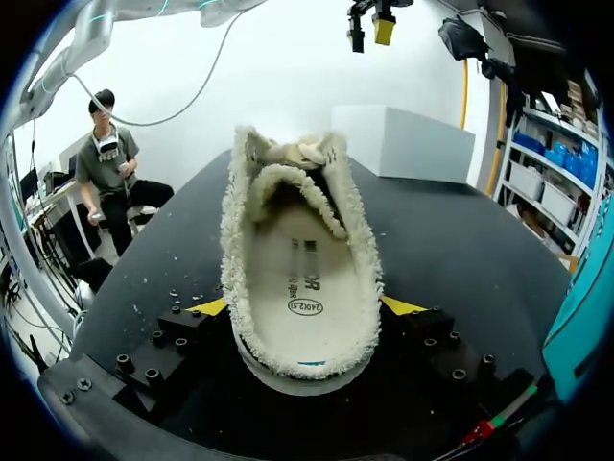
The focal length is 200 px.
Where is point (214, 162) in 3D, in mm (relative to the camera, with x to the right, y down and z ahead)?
(-244, -168, 463)

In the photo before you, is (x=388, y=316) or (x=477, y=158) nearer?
(x=388, y=316)

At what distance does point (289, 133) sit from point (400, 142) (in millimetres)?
1274

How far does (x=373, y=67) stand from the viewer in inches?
46.32

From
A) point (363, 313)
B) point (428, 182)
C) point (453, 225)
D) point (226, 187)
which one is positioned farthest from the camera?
point (428, 182)

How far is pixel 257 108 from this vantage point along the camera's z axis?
129.8 centimetres

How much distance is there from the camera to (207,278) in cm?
14.1

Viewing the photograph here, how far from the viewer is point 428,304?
12.5 centimetres

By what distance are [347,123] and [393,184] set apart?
0.269m

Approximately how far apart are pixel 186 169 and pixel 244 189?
1745 mm

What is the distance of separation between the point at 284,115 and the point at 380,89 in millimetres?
807

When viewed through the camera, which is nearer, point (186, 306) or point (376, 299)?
point (376, 299)

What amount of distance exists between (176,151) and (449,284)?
6.099ft

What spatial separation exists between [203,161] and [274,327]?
1.710 meters

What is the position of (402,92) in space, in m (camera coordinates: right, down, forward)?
(0.780, -1.132, 1.284)

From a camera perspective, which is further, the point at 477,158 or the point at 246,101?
the point at 477,158

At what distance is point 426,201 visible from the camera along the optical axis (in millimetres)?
289

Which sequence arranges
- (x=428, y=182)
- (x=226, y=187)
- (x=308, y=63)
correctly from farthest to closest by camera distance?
(x=308, y=63) > (x=428, y=182) > (x=226, y=187)

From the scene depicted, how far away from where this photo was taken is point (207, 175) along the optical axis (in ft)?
1.217

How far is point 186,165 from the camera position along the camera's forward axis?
142.7 centimetres

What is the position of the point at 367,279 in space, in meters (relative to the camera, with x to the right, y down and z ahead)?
(0.027, 0.024, 0.090)

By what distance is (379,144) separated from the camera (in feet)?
1.169

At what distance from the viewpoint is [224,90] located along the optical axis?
1.178m
